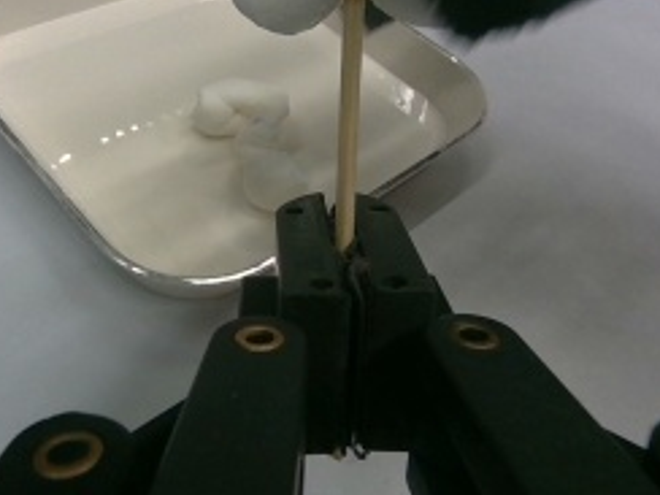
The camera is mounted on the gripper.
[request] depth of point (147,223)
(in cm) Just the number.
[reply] 17.0
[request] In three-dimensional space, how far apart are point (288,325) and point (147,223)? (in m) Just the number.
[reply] 0.108
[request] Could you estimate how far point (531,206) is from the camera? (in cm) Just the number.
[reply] 21.1
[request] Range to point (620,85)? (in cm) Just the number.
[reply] 27.3
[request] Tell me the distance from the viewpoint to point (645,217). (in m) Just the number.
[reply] 0.221
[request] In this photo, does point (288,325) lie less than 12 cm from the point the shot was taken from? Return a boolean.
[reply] True
